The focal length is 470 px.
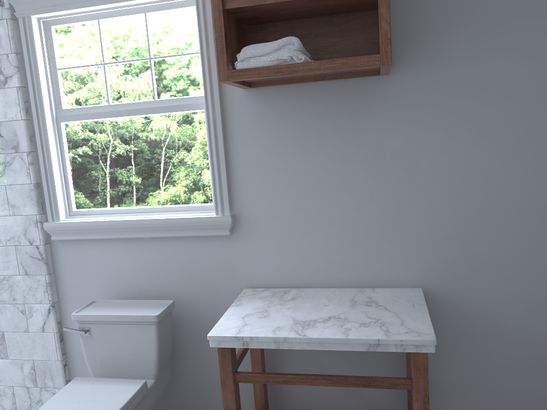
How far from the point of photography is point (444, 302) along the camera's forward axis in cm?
213

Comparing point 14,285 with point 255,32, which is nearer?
point 255,32

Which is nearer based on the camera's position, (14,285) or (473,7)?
(473,7)

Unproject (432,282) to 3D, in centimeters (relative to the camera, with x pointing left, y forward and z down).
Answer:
(-71, 213, 35)

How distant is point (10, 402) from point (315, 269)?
3612 millimetres

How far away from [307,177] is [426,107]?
59 cm

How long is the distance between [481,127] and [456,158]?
157 millimetres

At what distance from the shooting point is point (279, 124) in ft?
7.08

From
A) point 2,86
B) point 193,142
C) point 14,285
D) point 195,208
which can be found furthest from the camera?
point 193,142

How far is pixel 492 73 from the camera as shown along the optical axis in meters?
1.94

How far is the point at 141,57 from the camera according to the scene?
14421 mm

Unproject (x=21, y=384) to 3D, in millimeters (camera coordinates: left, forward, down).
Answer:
(2330, 4372, 1654)

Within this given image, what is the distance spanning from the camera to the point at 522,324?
2.08 m

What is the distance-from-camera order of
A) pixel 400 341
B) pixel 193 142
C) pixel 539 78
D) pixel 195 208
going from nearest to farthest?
pixel 400 341 < pixel 539 78 < pixel 195 208 < pixel 193 142

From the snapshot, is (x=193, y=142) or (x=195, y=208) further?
(x=193, y=142)

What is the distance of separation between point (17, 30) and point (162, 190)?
39.6 feet

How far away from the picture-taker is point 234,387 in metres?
1.84

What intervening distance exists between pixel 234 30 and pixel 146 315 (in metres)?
1.30

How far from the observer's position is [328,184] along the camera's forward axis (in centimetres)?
216

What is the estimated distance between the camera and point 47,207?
8.04 ft

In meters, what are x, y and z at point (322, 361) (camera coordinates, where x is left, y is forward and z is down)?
(-0.24, 2.30, 0.76)

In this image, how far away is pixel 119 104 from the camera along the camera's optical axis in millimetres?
2377

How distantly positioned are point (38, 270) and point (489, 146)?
440 centimetres
